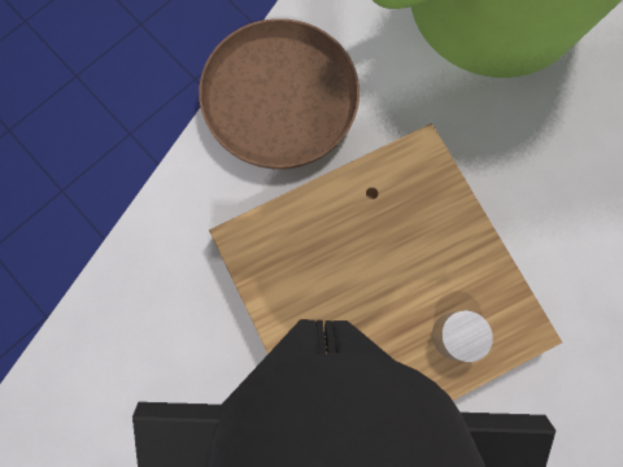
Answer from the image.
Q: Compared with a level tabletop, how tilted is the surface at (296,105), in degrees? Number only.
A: 0
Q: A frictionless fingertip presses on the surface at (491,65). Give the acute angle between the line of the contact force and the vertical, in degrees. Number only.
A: 88
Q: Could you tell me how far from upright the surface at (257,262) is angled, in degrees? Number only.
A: 90
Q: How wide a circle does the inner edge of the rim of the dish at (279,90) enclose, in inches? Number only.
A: 3
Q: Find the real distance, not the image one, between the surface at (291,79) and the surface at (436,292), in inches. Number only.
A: 5
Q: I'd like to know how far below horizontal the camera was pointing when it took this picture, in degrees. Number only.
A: 78
